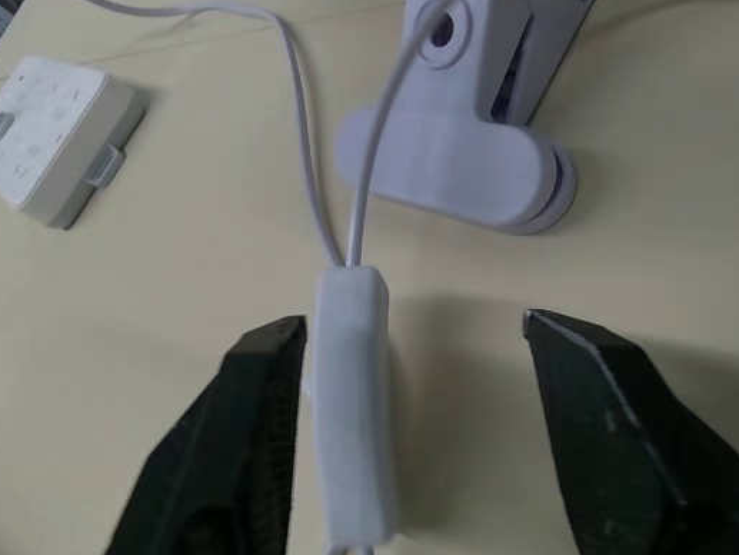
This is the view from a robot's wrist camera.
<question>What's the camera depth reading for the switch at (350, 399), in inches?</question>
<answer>5.0</answer>
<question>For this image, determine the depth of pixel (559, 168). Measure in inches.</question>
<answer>5.5</answer>
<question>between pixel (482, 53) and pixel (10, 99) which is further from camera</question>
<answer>pixel (10, 99)</answer>
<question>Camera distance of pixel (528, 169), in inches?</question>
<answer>5.4</answer>
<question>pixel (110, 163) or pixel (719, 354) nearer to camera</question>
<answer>pixel (719, 354)</answer>
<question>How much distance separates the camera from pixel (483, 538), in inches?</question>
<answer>4.8</answer>
